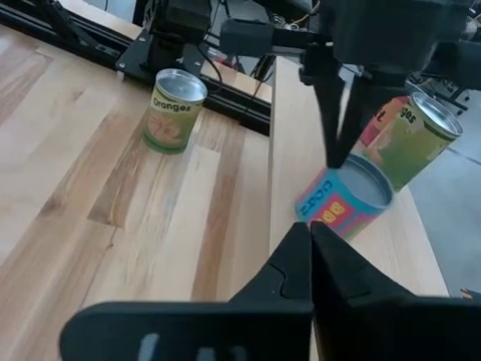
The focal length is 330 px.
**how long the green can near x=180, y=91 is? (in inches)**
4.6

**Tell me the width of the green can near x=180, y=91 in the real world. (in inches)**
2.5

